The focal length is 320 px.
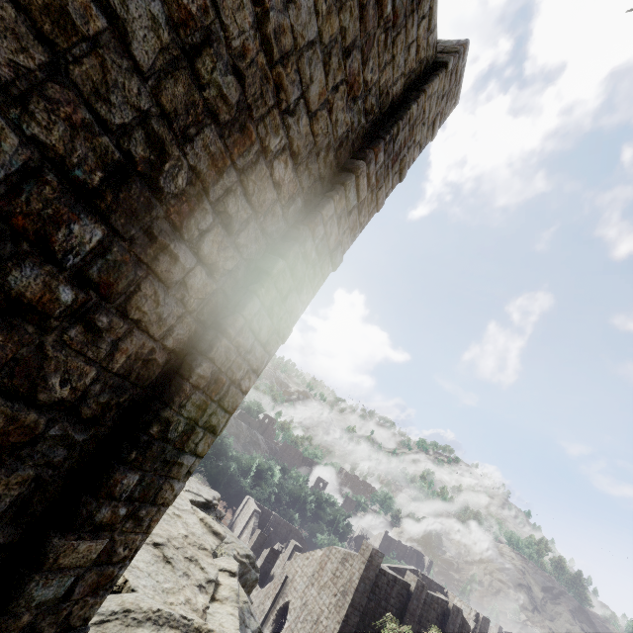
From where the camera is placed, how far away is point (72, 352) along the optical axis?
269 centimetres

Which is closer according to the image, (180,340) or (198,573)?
(180,340)

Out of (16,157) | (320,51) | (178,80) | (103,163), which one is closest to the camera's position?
(16,157)

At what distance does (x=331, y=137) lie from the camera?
15.4 ft

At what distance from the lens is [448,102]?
24.1ft

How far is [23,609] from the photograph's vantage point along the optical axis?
2801 millimetres

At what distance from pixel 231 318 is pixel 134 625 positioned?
568 centimetres

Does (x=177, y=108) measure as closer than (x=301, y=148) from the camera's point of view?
Yes

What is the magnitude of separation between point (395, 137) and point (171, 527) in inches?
453

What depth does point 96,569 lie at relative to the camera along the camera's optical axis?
339cm

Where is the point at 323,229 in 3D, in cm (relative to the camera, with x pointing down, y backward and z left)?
(-136, -497, -12)

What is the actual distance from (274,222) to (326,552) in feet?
108

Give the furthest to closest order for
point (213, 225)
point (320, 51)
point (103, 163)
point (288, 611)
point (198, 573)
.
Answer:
point (288, 611), point (198, 573), point (320, 51), point (213, 225), point (103, 163)

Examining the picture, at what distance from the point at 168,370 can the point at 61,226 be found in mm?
1854

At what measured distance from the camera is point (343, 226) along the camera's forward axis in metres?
5.46

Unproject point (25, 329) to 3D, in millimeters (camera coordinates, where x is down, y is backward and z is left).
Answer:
(99, -2348, 2161)

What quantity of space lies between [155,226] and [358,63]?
3.86 metres

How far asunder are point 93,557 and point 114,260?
309cm

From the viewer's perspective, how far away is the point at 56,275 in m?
2.40

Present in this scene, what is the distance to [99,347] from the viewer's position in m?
2.87

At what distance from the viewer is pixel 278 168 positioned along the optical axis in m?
4.02

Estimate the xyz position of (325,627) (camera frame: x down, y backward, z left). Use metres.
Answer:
(23.13, -23.53, -0.70)

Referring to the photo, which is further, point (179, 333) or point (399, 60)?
point (399, 60)
